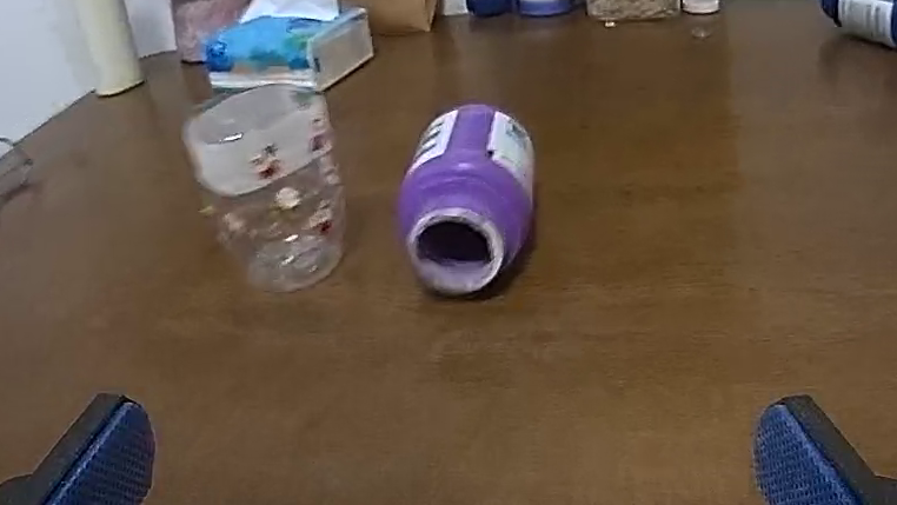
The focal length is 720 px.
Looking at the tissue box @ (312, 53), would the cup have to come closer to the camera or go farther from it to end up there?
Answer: Farther.
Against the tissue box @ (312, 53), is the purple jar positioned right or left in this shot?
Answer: Right.
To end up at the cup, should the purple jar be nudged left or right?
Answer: Left.
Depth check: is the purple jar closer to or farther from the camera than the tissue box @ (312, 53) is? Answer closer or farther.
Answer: Closer.
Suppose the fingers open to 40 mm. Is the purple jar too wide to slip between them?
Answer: Yes.
